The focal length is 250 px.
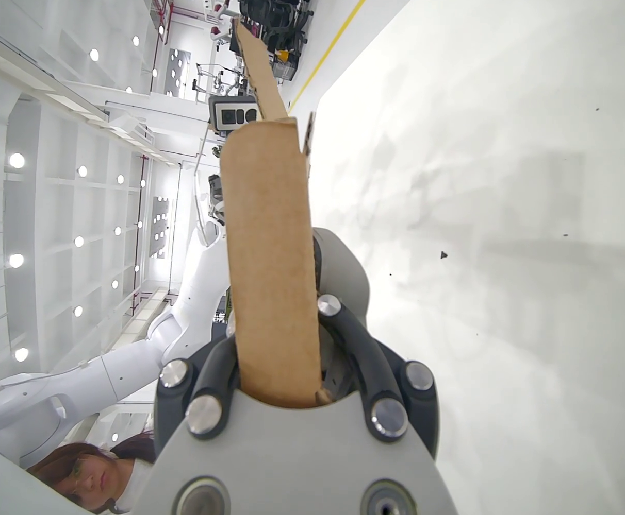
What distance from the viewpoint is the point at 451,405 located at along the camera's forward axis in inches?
8.89

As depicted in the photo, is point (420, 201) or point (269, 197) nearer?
point (269, 197)

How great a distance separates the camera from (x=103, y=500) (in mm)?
563

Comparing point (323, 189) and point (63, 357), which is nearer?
point (323, 189)

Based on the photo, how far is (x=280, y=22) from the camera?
320.6 cm

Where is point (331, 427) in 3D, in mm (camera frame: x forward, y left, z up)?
(59, -4, -40)

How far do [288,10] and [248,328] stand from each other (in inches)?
180.57

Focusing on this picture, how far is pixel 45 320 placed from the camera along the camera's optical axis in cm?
377.3

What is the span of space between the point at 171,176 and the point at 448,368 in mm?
7566

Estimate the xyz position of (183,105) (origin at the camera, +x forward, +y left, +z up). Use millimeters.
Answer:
(4363, 2472, 2884)

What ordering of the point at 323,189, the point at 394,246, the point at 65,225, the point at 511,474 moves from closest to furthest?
the point at 511,474 < the point at 394,246 < the point at 323,189 < the point at 65,225

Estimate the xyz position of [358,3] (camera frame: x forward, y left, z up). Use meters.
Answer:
(1.791, -0.371, 2.053)

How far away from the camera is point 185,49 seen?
5.638 meters

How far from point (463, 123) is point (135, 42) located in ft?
25.012

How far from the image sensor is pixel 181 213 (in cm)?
640.6

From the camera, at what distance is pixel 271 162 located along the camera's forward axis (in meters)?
0.071

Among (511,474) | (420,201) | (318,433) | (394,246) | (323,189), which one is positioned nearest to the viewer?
(318,433)

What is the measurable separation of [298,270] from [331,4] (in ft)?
11.770

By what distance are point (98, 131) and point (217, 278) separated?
21.418ft

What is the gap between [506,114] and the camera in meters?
0.189

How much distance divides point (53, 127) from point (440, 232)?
233.40 inches

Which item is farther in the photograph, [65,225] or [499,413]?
[65,225]

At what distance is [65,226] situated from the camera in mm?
4078
